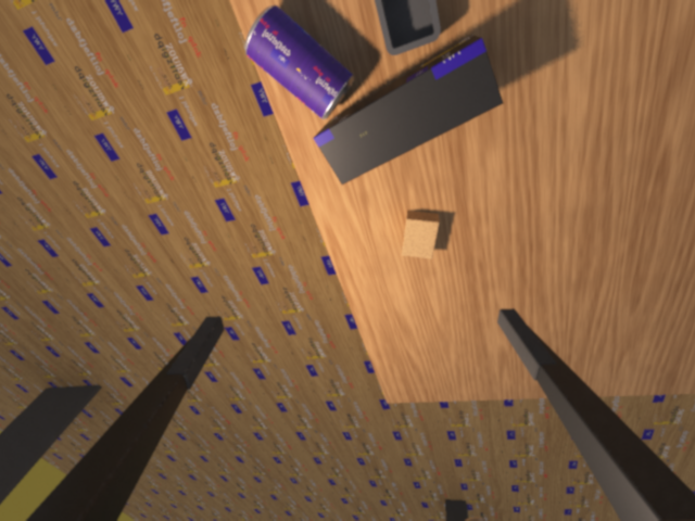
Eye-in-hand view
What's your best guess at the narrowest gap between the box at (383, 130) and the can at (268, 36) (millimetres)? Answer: 7
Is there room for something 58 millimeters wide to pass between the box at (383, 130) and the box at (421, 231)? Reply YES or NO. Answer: YES.
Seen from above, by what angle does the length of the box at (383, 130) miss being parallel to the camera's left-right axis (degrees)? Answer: 31
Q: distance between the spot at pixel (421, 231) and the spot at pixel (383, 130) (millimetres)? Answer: 186
